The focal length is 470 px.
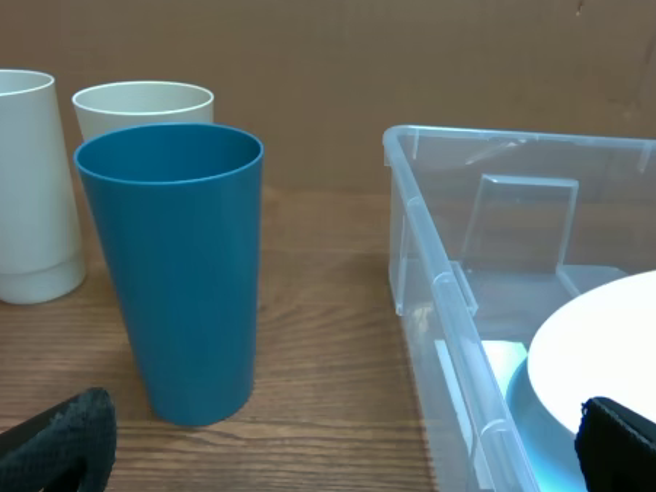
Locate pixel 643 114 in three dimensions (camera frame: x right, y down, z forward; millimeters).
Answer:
(396, -165, 570)

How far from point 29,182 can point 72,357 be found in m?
0.13

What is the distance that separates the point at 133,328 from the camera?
10.21 inches

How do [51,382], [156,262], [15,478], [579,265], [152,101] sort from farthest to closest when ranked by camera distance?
1. [579,265]
2. [152,101]
3. [51,382]
4. [156,262]
5. [15,478]

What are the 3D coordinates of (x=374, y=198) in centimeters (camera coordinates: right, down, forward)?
(6.0, -6.0, 60.4)

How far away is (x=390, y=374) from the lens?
338 mm

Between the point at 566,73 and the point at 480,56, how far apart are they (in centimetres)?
10.8

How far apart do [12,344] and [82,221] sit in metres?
0.20

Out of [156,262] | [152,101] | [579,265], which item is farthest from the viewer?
[579,265]

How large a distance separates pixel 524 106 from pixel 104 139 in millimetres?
492

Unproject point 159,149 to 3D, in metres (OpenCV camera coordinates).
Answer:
(-0.097, -0.056, 0.277)

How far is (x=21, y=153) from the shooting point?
32.8cm

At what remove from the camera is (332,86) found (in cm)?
55.9

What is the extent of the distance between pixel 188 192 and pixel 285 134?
1.309ft

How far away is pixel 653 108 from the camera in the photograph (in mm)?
565

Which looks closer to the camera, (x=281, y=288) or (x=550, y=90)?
(x=281, y=288)

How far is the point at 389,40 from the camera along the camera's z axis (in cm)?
53.2

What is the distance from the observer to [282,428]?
295 mm

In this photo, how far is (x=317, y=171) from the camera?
613 mm

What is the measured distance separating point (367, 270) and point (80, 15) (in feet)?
1.37

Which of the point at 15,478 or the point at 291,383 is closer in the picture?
the point at 15,478

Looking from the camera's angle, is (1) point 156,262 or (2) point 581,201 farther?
(2) point 581,201

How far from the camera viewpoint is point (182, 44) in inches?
21.17
